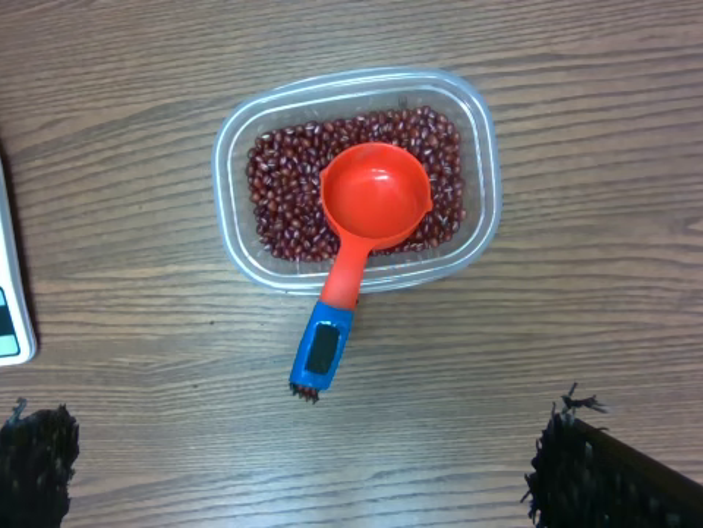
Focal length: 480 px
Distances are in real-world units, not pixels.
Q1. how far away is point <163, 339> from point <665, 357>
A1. 14 inches

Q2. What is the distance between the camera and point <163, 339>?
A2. 14 inches

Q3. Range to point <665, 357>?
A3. 13 inches

